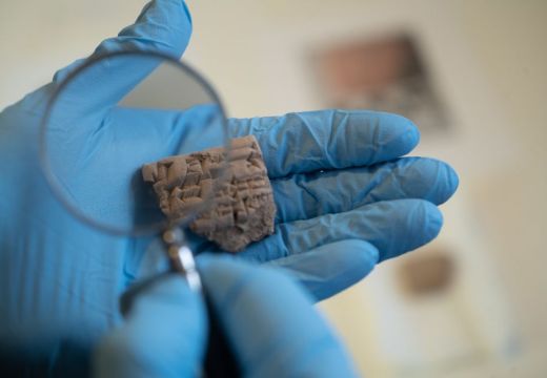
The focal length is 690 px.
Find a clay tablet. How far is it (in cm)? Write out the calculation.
Pixel: (229, 195)
Edge pixels: (143, 166), (275, 213)
Apparent size = sqrt((275 - 143)^2 + (213 - 166)^2) = 140 px
True size: about 4.9 cm
Depth = focal length * true size / apparent size = 690 * 4.9 / 140 = 24.2 cm
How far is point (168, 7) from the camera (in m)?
0.26
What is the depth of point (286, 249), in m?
0.25
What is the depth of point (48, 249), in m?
0.23
